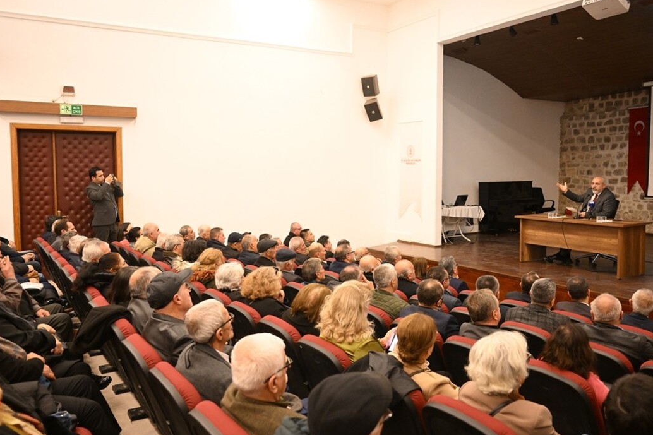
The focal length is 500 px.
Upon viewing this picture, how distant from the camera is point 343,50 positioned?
32.9 ft

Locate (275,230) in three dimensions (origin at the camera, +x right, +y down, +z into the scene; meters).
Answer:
(-0.95, 0.25, 9.56)

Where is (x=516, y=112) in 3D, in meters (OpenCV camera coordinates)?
(4.87, -2.71, 12.66)

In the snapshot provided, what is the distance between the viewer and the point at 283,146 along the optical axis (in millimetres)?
9565

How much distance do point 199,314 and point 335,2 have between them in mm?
8959

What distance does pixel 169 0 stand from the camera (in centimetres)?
843

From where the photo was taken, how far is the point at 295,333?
9.70 ft

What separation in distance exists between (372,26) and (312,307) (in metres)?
8.57

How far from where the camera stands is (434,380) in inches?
85.7

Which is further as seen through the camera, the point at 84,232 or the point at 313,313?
the point at 84,232

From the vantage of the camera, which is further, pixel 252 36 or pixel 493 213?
pixel 493 213

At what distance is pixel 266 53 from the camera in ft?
30.5

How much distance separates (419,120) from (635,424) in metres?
8.63

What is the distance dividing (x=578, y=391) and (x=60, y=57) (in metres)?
8.08

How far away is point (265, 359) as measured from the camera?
5.85 feet

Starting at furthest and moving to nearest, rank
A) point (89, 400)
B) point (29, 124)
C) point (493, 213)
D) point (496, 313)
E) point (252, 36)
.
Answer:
point (493, 213) → point (252, 36) → point (29, 124) → point (496, 313) → point (89, 400)

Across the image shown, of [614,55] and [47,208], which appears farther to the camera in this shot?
[614,55]

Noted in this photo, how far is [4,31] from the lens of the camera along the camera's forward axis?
728 centimetres

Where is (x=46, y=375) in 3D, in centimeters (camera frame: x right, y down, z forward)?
(-144, 81, 269)

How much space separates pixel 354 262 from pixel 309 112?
191 inches

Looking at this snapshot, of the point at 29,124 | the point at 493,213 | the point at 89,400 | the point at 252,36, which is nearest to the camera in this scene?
the point at 89,400

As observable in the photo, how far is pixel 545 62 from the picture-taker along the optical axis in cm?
1072

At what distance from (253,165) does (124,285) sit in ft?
20.0
